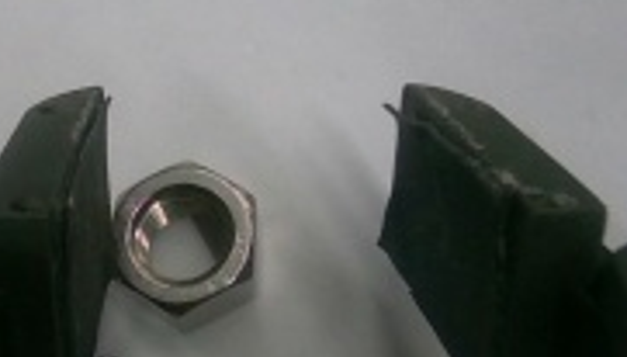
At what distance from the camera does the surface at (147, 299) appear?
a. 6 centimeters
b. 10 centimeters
b.
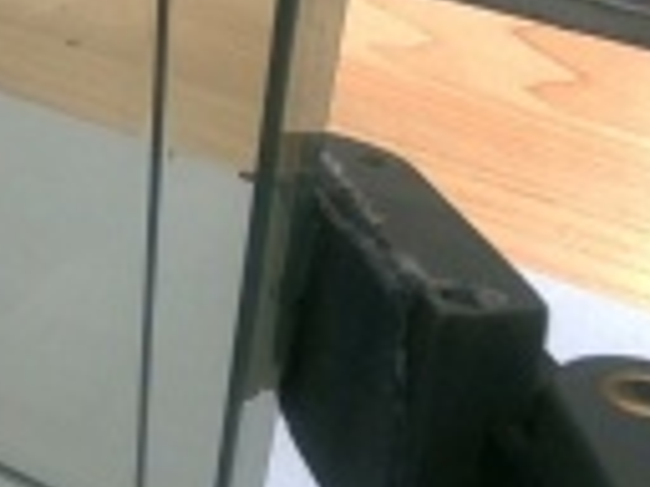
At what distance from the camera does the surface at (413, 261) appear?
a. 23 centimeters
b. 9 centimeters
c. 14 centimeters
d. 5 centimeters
b.
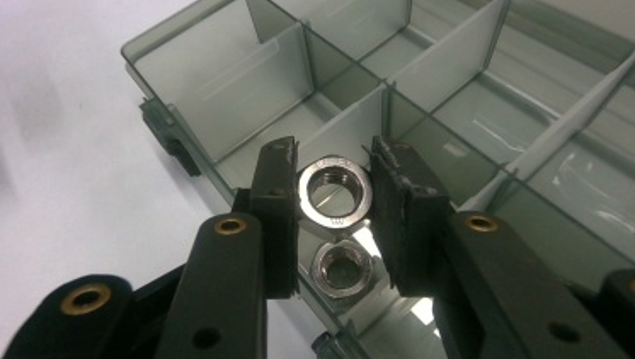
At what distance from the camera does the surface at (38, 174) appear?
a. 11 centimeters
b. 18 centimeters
b.
